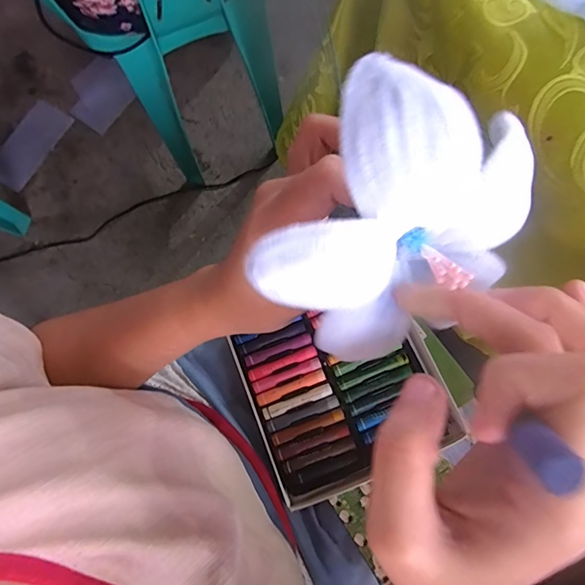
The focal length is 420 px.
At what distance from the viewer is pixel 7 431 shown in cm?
19.3

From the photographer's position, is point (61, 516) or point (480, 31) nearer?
point (61, 516)

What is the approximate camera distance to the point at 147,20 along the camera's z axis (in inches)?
24.50

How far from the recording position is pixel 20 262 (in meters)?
1.021

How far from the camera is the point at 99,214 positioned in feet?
3.381

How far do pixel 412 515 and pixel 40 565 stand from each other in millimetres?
148

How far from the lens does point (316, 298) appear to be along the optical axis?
0.144 m

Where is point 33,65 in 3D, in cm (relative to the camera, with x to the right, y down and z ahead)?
(-66.8, -58.5, 107.5)

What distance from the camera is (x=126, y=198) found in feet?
3.412

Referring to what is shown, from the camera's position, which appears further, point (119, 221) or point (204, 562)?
point (119, 221)

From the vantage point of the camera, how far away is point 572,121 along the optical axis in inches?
8.80

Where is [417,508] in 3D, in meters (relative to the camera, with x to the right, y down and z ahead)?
(0.038, 0.065, 0.125)

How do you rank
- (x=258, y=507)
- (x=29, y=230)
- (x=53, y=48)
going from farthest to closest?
1. (x=53, y=48)
2. (x=29, y=230)
3. (x=258, y=507)

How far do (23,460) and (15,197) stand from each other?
1.081 meters

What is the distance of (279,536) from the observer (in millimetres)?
321

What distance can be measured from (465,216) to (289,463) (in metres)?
0.298

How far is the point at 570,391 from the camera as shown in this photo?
110mm

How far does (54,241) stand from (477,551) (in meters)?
1.122

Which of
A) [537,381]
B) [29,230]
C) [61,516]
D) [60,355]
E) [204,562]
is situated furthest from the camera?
[29,230]

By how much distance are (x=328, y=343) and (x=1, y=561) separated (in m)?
0.149

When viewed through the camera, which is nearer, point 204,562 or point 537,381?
point 537,381

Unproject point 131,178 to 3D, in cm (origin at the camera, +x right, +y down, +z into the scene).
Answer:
(-40.9, -29.1, 105.9)
